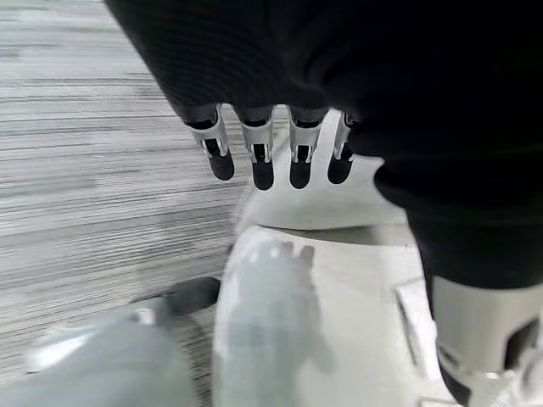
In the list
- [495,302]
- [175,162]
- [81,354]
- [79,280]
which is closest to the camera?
[495,302]

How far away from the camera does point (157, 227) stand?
1.941 feet

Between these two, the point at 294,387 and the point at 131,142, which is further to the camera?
the point at 131,142

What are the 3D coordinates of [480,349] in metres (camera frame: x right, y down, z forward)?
(0.053, 0.034, 0.069)

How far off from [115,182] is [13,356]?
1.207 feet

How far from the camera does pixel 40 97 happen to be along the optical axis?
1.938 feet

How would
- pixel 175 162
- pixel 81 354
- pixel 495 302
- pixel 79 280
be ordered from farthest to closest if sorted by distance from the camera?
pixel 175 162 > pixel 79 280 > pixel 81 354 > pixel 495 302

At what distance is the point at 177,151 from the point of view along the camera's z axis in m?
0.647

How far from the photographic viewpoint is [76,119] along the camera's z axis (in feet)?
1.972

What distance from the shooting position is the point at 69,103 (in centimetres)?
60.4

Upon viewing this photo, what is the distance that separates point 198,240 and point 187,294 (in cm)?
12.1

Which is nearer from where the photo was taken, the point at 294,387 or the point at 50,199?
the point at 294,387

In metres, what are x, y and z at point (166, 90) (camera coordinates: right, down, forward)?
(-0.032, -0.037, 0.077)

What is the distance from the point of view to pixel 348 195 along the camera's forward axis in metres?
0.257

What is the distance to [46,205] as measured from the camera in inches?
21.45

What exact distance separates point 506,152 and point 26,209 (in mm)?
730

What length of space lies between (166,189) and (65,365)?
460 millimetres

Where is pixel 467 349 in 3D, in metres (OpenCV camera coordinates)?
(0.051, 0.035, 0.072)

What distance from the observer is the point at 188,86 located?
7.2cm

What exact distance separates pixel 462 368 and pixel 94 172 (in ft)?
2.290

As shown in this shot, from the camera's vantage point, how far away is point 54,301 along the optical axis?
0.508m

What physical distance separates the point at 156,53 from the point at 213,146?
80 millimetres

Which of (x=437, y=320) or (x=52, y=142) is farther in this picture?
(x=52, y=142)
